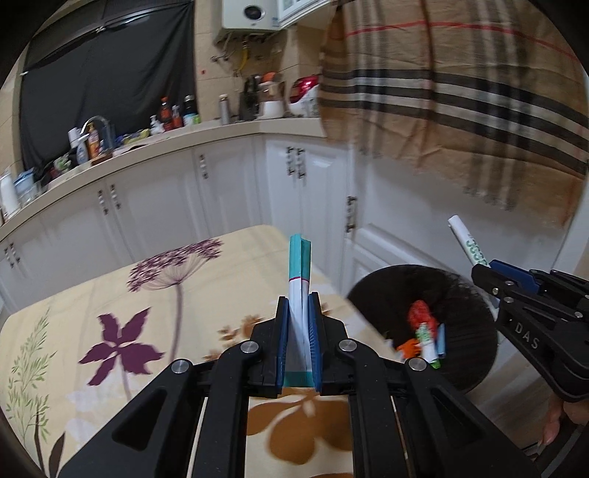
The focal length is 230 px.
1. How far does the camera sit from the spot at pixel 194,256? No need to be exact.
roughly 33 cm
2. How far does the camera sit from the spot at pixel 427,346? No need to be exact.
roughly 32 cm
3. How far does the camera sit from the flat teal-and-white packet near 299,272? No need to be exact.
roughly 13 cm
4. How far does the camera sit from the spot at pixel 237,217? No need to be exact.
roughly 115 cm
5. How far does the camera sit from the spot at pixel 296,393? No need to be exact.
roughly 16 cm
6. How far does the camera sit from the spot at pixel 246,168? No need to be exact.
roughly 104 cm
